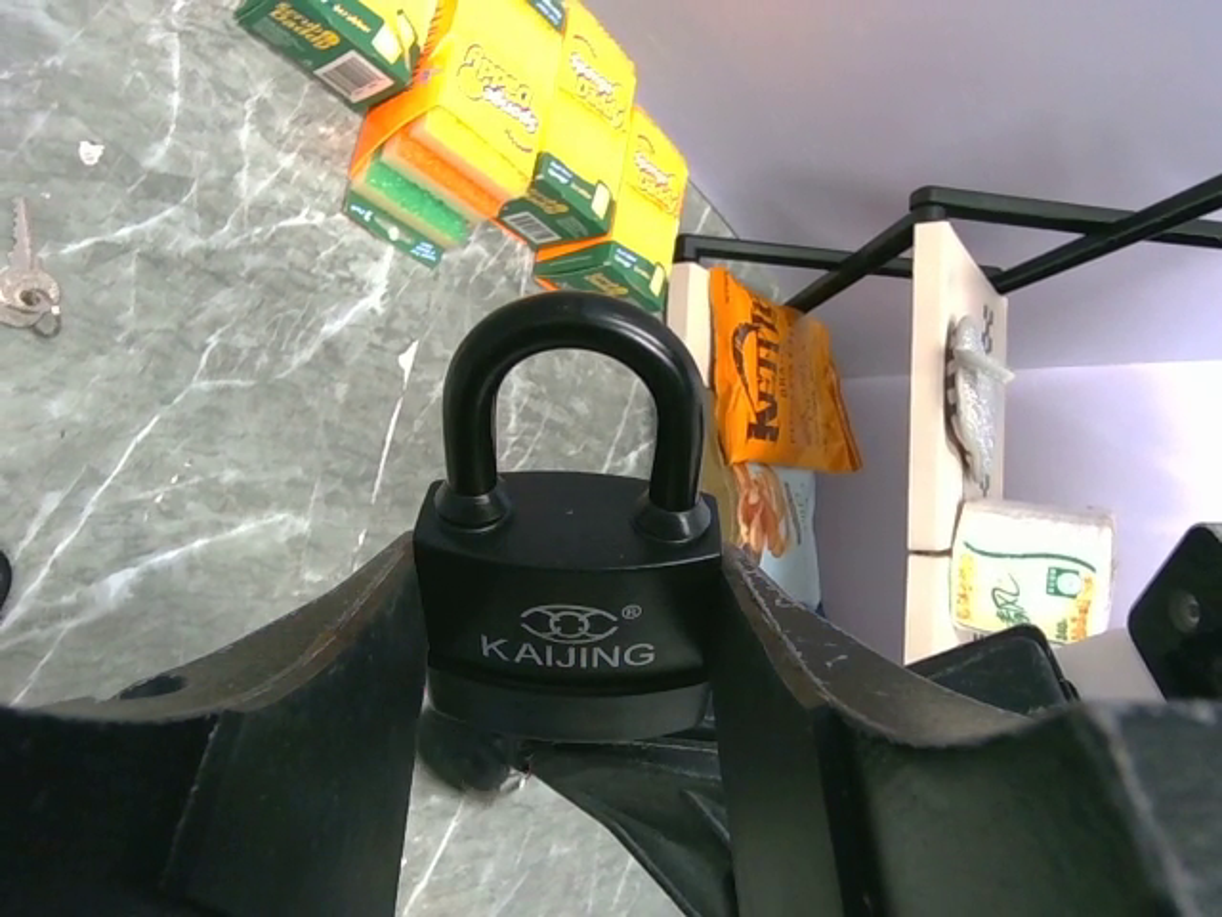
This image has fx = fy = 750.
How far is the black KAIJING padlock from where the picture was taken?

It's 0.122 m away.

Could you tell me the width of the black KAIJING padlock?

About 0.052 m across.

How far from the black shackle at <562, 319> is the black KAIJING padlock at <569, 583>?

My estimate is 0.042 m.

